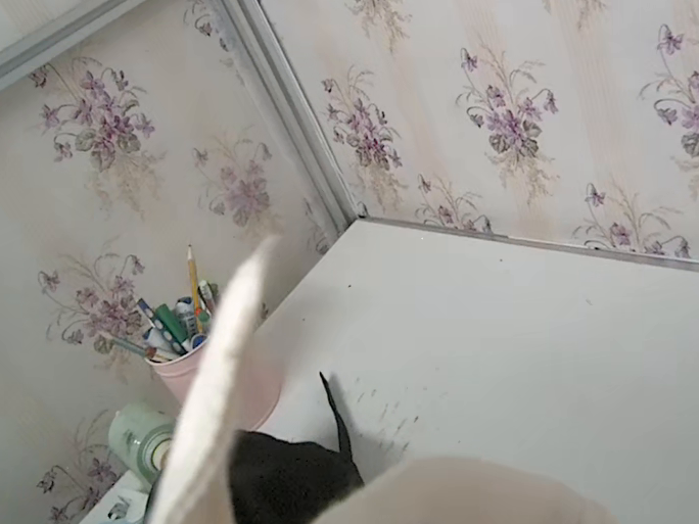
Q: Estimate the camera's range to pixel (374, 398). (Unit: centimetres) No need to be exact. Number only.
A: 69
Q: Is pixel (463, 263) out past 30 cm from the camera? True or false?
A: True
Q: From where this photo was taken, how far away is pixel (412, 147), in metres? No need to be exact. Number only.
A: 0.84
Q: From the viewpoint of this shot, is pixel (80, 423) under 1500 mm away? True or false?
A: True
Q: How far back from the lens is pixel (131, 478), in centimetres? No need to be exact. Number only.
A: 75
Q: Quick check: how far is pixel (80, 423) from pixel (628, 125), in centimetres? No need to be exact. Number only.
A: 67
